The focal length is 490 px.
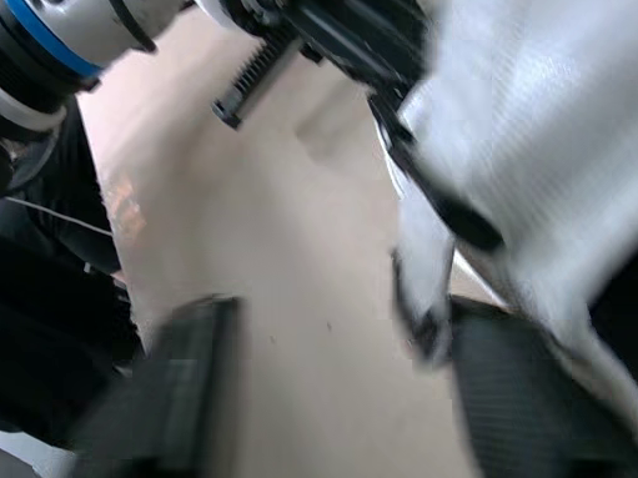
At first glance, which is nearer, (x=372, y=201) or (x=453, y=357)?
(x=453, y=357)

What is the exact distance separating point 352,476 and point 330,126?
146mm

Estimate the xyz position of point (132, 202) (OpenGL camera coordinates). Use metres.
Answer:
(-0.116, 0.022, -0.302)

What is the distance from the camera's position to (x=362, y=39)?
0.145 m

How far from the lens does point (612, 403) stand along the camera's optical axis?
68 mm

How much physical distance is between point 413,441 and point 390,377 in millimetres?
21

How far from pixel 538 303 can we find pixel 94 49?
0.745 feet

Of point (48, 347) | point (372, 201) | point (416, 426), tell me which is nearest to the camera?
point (416, 426)

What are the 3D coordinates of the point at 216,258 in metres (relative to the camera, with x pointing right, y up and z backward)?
(-0.049, -0.010, -0.229)

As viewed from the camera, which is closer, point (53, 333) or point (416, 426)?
point (416, 426)

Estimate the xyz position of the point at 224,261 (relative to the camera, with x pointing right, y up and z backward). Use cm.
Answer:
(-4.4, -1.1, -22.6)

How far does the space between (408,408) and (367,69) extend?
0.330 ft

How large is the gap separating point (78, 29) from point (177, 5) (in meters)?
0.047

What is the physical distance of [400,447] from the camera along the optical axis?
0.143 meters

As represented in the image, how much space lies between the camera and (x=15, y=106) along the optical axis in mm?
233

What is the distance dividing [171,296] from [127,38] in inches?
4.89

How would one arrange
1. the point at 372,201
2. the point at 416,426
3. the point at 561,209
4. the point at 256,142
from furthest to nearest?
the point at 256,142, the point at 372,201, the point at 416,426, the point at 561,209

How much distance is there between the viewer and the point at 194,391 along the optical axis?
65 millimetres

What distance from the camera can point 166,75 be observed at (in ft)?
1.155

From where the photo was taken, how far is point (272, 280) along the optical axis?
203 mm

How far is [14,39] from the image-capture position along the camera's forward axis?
21.9 cm

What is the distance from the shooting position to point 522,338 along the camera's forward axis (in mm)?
74

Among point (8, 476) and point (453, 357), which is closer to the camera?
point (453, 357)
